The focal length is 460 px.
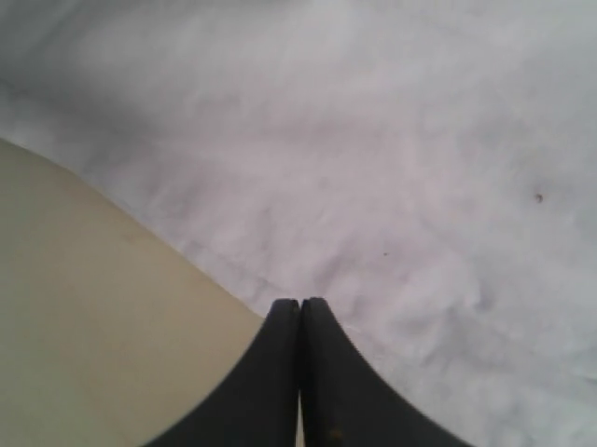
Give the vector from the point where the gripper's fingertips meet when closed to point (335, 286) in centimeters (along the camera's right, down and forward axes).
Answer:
(1.3, -0.3, 5.8)

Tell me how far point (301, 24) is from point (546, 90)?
9.4 centimetres

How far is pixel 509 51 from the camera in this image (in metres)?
0.170

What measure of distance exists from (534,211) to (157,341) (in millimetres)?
159

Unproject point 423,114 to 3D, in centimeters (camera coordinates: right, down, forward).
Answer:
(4.8, -3.5, 17.4)

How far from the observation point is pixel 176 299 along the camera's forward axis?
19.2cm

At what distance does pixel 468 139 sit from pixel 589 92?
4.7 cm

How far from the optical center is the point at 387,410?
0.228 feet

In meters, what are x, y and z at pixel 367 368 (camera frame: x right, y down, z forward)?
(0.013, 0.029, 0.083)

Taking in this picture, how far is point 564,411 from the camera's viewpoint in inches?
7.05

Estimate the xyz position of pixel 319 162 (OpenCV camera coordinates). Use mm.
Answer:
(9, -17, 177)

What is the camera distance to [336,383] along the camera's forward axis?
0.078 m

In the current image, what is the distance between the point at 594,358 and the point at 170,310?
0.552 ft

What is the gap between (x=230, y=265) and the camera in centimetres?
17.7

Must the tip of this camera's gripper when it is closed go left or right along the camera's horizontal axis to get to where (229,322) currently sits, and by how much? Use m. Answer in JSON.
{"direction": "left", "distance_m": 0.029}

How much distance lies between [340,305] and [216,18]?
11.9 cm

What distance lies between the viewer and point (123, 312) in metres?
0.197

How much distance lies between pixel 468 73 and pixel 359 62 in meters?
0.041

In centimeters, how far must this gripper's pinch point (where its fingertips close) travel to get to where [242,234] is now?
6.6

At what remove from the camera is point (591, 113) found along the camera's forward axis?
0.565 feet

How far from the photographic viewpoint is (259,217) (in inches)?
7.00

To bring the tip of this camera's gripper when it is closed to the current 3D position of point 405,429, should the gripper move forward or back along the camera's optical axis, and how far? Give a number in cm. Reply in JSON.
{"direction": "back", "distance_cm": 5.6}
